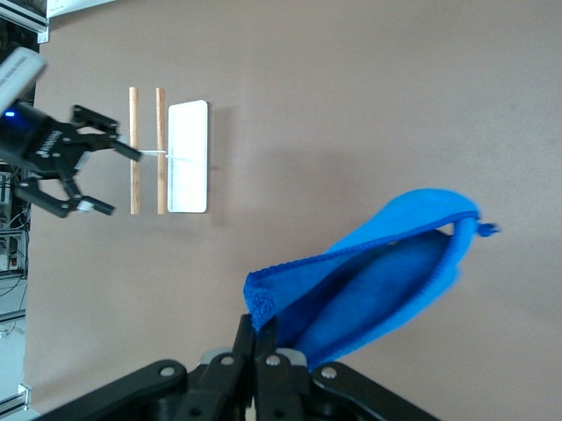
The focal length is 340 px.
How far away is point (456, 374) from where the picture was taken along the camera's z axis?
1.683ft

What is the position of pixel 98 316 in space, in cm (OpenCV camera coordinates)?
(-49.8, 28.2, 91.1)

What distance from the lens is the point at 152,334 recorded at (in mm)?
816

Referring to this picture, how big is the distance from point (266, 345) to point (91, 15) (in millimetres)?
1109

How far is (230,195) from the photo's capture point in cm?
70.7

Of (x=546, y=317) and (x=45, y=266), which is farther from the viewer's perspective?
(x=45, y=266)

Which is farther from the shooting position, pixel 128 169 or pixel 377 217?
pixel 128 169

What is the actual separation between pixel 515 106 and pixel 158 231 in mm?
732

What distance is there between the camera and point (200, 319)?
2.446 feet

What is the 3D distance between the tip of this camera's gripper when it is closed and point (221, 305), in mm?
584

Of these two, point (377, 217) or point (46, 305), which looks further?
point (46, 305)

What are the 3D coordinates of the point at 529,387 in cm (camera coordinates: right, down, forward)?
(34.4, 24.6, 47.1)

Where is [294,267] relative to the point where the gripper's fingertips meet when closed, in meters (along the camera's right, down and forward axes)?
(0.017, -0.032, 0.007)

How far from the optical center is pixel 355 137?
23.04 inches

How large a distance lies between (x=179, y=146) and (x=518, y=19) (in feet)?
2.127

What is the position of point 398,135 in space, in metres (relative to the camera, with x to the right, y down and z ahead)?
(0.187, -0.124, 0.552)

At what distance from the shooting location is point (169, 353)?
2.592 feet

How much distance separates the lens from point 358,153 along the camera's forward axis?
583 millimetres

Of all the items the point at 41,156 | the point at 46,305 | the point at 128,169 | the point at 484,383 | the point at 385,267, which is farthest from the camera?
the point at 46,305

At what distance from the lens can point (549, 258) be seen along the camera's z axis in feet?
1.509

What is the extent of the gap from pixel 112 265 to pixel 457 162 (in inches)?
32.65

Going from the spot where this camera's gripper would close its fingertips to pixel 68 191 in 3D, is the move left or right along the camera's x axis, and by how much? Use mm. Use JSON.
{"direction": "left", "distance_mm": 273}

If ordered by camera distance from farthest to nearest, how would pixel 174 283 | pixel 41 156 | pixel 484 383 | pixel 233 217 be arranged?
pixel 174 283 > pixel 233 217 > pixel 484 383 > pixel 41 156

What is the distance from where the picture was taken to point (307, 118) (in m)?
0.626

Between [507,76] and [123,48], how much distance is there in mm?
851

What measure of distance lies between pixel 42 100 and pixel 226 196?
0.767m

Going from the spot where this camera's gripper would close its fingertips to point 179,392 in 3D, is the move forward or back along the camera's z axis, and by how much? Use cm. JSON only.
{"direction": "back", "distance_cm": 5.7}
